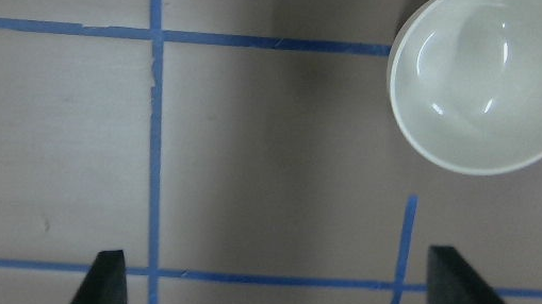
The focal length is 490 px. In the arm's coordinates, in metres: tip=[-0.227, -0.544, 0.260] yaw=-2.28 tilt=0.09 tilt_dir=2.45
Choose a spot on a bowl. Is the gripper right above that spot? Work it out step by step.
Bowl: pixel (479, 79)
Spot straight below the gripper: (250, 83)
Offset right in the image ≈ 0.197 m
Offset up in the image ≈ 0.001 m
Image right, in the arm's axes = (cos(yaw), sin(yaw)) = (cos(-2.28), sin(-2.28)) = (-0.651, -0.759)
Image up, in the arm's axes = (-sin(yaw), cos(yaw)) = (0.759, -0.651)
Move = offset right * image right + offset up * image up = 0.197 * (-0.651, -0.759) + 0.001 * (0.759, -0.651) = (-0.127, -0.150) m
New position = tip + move = (-0.227, -0.544) + (-0.127, -0.150) = (-0.354, -0.694) m
Length of the move = sqrt((-0.127)^2 + (-0.150)^2) = 0.197 m
Lined up (within 0.02 m)? 0.197 >= 0.02, so no
